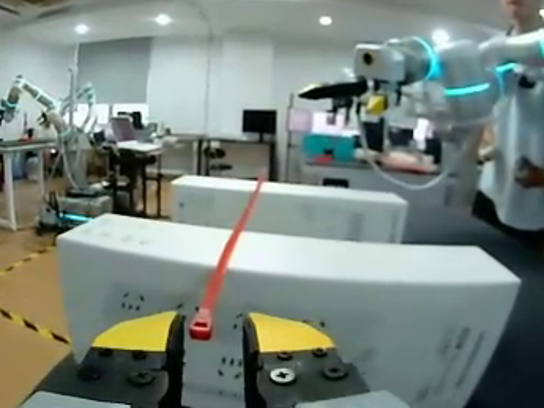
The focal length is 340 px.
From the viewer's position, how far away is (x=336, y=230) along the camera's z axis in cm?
37.9

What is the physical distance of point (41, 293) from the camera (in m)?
1.49

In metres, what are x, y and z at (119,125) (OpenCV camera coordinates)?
(-1.180, -0.606, 2.351)

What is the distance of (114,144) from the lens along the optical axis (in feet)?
7.46

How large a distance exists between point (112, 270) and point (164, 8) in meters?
4.50

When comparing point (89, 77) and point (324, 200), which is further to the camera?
point (89, 77)

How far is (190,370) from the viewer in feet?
0.59

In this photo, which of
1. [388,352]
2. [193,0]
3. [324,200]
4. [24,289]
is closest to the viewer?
[388,352]

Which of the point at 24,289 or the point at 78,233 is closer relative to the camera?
the point at 78,233

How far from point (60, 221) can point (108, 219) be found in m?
2.67

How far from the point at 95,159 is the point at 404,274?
15.918 feet

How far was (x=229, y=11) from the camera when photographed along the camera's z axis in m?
3.85

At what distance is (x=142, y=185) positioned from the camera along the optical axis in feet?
10.24

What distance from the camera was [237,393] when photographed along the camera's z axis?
0.18 meters

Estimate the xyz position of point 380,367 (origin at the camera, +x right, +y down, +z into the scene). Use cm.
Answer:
(6.6, 9.6, 17.2)

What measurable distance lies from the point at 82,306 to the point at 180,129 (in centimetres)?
551.5

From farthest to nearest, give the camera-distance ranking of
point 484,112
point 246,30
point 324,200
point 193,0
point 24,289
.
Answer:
1. point 246,30
2. point 193,0
3. point 24,289
4. point 484,112
5. point 324,200

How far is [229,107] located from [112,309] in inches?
206.06

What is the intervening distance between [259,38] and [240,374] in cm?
537.1

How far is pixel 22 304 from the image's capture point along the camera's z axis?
1.34m

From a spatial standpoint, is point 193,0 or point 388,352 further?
point 193,0

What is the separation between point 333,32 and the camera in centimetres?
457.2

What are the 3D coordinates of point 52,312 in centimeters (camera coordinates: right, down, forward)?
(-107.3, 58.7, 136.4)
